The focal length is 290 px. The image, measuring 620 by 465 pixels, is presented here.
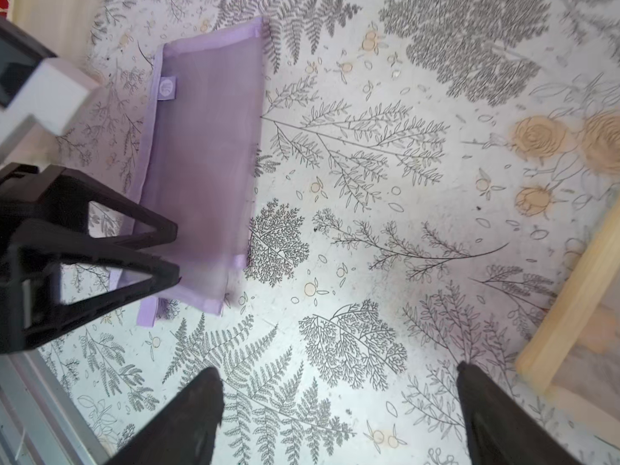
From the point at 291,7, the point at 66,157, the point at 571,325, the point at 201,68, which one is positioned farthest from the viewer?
the point at 66,157

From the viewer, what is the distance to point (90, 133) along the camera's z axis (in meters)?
0.34

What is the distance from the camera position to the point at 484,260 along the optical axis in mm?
172

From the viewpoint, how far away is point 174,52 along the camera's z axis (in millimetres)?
313

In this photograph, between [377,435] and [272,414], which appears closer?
[377,435]

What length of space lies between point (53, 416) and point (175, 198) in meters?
0.21

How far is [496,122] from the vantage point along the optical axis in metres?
0.18

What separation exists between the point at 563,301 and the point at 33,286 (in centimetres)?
27.9

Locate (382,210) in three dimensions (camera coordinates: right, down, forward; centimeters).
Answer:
(5.3, -1.5, 20.2)

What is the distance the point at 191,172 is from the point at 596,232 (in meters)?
0.31

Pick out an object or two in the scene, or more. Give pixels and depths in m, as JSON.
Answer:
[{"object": "pencil pouch", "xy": [206, 163], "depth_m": 0.271}]

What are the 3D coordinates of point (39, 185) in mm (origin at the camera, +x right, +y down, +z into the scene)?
(-139, -23, 163)

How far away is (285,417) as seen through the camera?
20.5 cm

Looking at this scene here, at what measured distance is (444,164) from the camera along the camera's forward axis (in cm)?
19.0

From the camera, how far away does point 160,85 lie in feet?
1.01

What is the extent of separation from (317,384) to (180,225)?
17.4 cm

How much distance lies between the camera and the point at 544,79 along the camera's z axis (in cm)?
17.3
